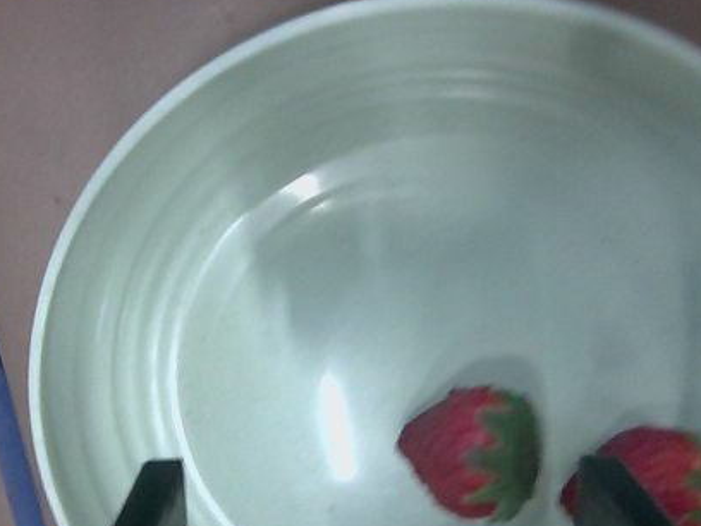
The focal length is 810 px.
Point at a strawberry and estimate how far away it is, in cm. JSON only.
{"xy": [471, 446], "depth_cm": 18.4}
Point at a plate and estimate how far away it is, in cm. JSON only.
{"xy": [421, 193], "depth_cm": 18.8}
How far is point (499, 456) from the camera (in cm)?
18.3
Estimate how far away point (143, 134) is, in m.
0.176
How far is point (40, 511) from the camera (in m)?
0.243
